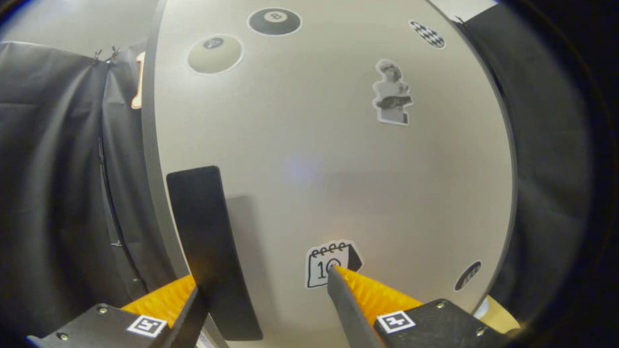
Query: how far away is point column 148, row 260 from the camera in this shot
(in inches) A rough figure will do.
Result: 22 in
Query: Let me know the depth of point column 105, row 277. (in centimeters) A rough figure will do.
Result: 42 cm
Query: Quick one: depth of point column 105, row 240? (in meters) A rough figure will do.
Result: 0.47 m
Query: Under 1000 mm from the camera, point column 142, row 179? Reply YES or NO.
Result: YES
